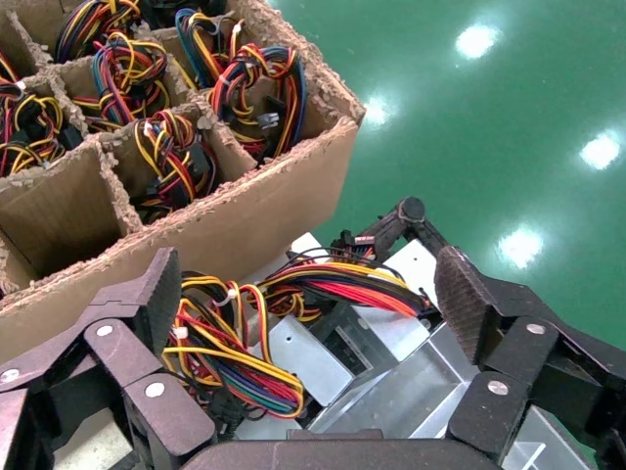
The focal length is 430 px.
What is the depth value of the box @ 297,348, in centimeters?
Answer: 32.2
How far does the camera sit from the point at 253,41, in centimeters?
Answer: 38.7
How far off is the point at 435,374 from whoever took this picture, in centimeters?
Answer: 47.9
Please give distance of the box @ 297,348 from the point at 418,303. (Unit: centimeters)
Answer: 9.5
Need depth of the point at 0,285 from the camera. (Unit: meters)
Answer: 0.249
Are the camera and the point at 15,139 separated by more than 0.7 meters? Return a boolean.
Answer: False
